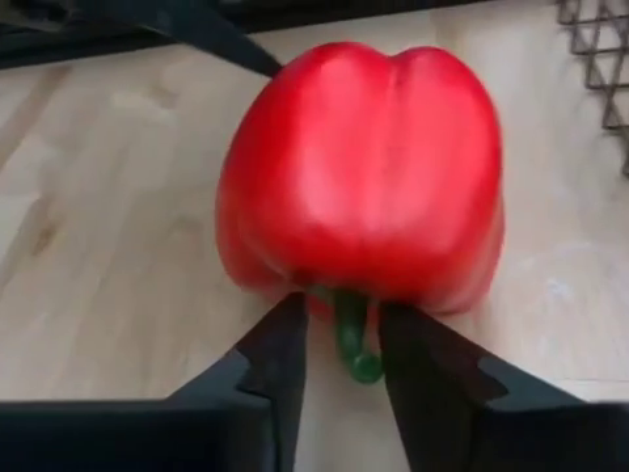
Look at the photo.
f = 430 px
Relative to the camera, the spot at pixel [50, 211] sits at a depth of 8 inches.
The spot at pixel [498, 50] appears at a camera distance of 8 inches.
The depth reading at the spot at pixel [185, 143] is 8 inches.
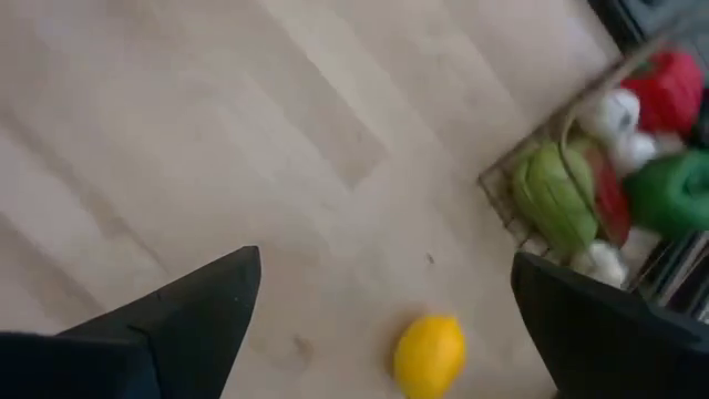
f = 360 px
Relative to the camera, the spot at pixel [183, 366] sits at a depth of 3 inches.
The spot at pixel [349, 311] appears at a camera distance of 12 inches.
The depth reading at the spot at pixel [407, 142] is 13 inches.
